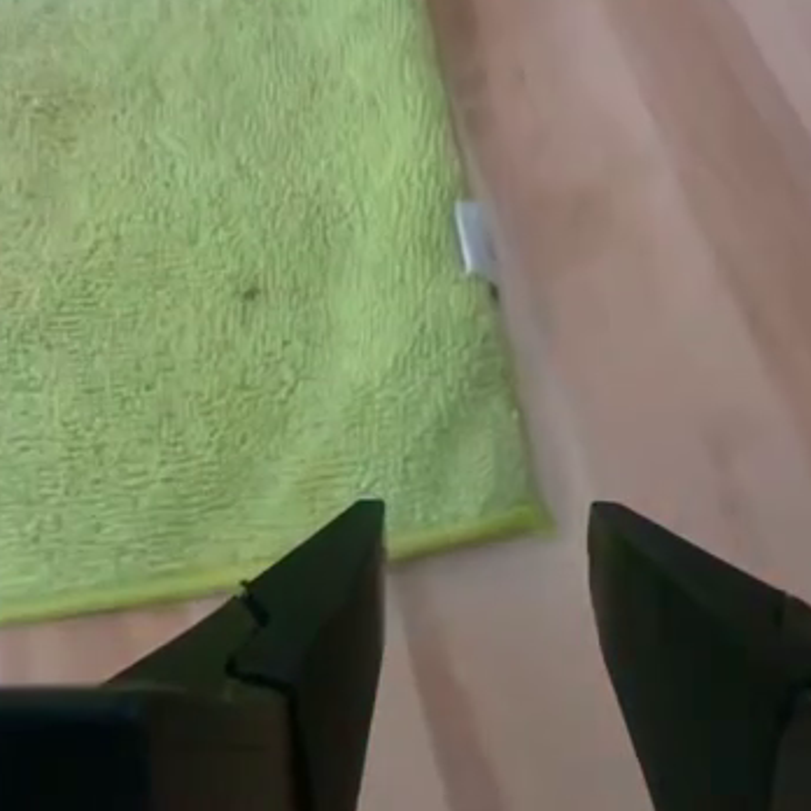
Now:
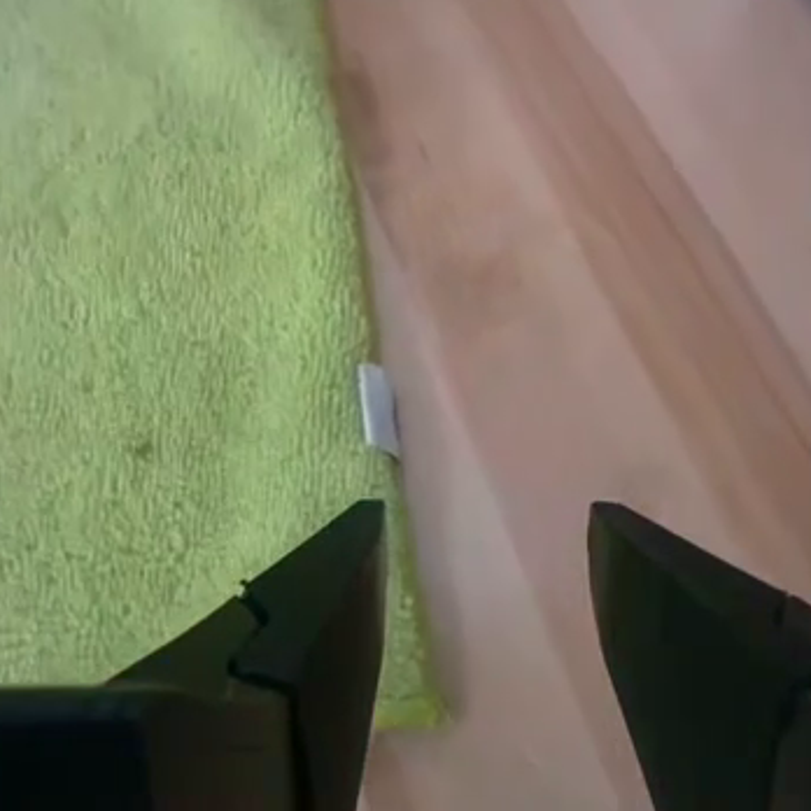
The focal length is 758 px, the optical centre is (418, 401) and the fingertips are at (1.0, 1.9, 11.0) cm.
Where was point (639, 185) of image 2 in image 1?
[750, 122]
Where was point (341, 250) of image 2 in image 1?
[432, 94]
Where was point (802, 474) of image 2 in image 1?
out of view
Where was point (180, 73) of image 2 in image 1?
out of view
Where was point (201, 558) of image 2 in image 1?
[311, 388]
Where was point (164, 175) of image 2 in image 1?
[252, 40]
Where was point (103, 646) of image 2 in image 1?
[222, 470]
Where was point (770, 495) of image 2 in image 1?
out of view
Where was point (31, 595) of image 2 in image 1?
[153, 428]
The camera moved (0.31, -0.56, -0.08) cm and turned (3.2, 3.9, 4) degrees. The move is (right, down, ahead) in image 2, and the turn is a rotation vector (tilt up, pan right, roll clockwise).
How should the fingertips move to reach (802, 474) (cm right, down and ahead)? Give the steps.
Same point in image 1: out of view, so can't triangulate
Depth: about 16.2 cm
Right of the camera = (x - centre x) * depth / focal length = (802 - 418) * 16.2 / 758 = 8.2 cm
Down from the camera = (y - centre y) * depth / focal length = (474 - 401) * 16.2 / 758 = 1.6 cm
Offset = (right, down, depth) - fingertips = (8.2, 1.6, 16.2) - (1.0, 1.9, 11.0) = (7.2, -0.3, 5.2) cm
Between the fingers? no
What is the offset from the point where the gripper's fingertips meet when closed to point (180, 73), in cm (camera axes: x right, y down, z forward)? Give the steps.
Same point in image 1: out of view, so can't triangulate
Depth: about 20.9 cm
Right of the camera = (x - centre x) * depth / focal length = (180 - 418) * 20.9 / 758 = -6.6 cm
Down from the camera = (y - centre y) * depth / focal length = (73 - 401) * 20.9 / 758 = -9.0 cm
Offset = (right, down, depth) - fingertips = (-6.6, -9.0, 20.9) - (1.0, 1.9, 11.0) = (-7.6, -10.9, 9.9) cm
Between the fingers? no
